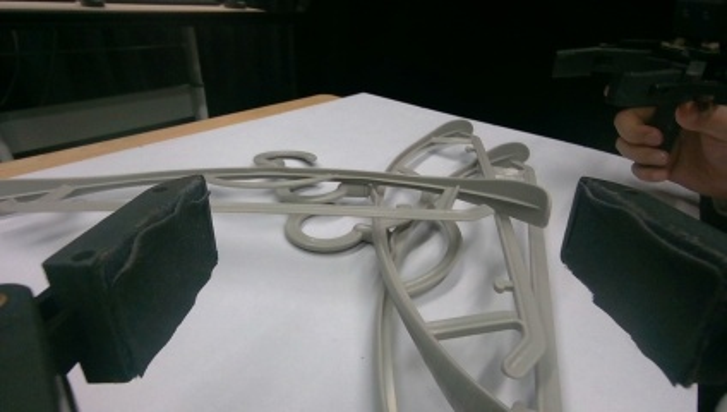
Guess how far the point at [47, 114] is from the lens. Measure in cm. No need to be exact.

140

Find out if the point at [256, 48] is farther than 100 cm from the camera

Yes.

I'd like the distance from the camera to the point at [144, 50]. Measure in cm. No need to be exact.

154

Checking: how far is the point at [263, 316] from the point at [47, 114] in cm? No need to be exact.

169

